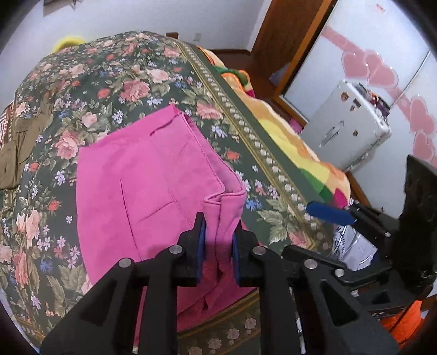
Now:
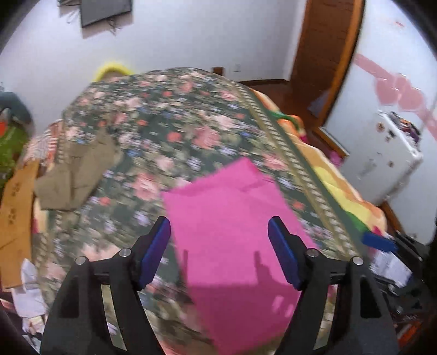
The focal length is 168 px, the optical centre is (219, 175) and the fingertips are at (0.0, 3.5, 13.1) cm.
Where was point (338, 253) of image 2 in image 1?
[286, 215]
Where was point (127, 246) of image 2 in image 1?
[43, 208]
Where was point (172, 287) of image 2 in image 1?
[75, 250]
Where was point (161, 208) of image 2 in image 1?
[77, 164]
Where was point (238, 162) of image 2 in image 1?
[161, 109]
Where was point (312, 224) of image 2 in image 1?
[253, 179]
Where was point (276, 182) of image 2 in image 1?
[206, 130]
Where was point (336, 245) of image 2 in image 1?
[284, 205]
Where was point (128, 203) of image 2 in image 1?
[50, 164]
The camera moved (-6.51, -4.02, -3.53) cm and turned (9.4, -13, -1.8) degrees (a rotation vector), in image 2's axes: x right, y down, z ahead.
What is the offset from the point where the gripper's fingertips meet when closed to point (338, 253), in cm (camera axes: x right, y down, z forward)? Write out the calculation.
In image 1: (286, 215)
Lens distortion: too large to triangulate
Depth ~ 20.7 cm
Right of the camera ~ 19.9 cm
Down from the camera ~ 13.0 cm
Offset = (right, down, depth) - fingertips = (19.9, 13.0, 20.7) - (0.0, 3.5, 13.1) = (19.9, 9.5, 7.6) cm
Between the fingers? no
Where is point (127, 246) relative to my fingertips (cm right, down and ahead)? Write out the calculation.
In image 1: (43, 208)
Lens distortion: too large to triangulate
Depth ~ 19.1 cm
Right of the camera ~ -12.7 cm
Down from the camera ~ 9.7 cm
Offset = (right, down, depth) - fingertips = (-12.7, 9.7, 19.1) - (0.0, 3.5, 13.1) = (-12.7, 6.2, 6.0) cm
Between the fingers? no
